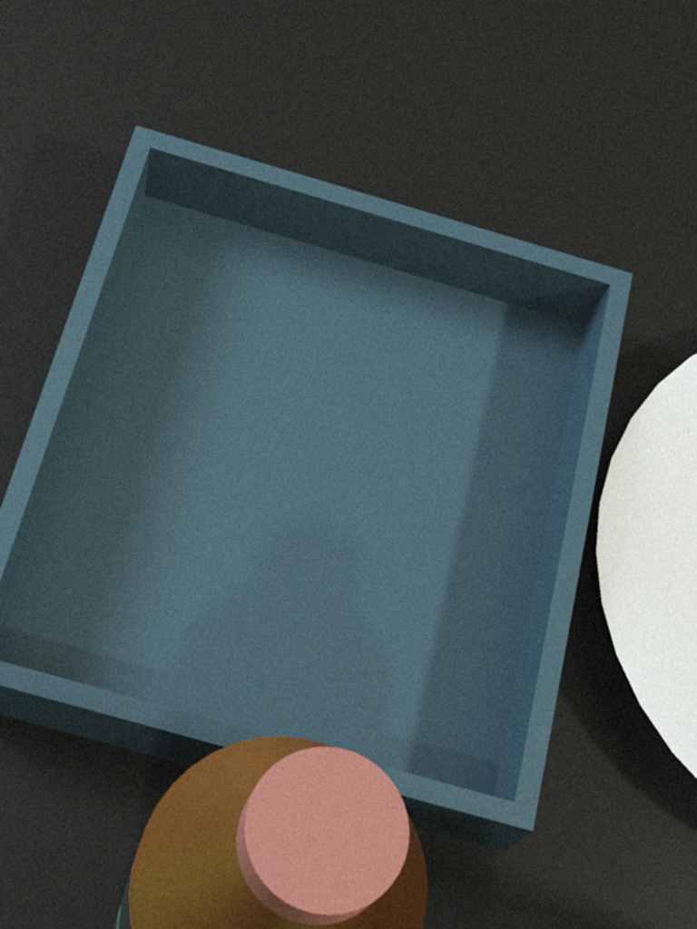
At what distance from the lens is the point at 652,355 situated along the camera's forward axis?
568 mm

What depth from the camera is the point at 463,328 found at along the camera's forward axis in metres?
0.555

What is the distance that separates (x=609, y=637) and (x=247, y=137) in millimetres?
215

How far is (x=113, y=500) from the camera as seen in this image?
508 mm

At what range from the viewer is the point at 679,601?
0.522 metres

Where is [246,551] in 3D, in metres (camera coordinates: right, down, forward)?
(-0.032, 0.027, 0.509)

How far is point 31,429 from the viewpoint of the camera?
0.482m

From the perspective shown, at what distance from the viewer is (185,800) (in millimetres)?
337

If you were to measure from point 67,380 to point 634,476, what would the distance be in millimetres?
184

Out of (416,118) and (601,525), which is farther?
(416,118)

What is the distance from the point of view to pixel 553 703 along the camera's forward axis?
18.76 inches

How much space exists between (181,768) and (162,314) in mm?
151

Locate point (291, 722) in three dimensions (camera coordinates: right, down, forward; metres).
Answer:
(-0.017, 0.078, 0.490)

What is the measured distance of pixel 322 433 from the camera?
530mm

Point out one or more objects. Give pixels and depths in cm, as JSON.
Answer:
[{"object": "tray", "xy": [310, 484], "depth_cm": 52.2}]

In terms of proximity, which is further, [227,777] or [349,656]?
[349,656]

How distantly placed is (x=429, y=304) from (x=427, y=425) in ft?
0.151

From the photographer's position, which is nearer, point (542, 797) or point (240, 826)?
point (240, 826)
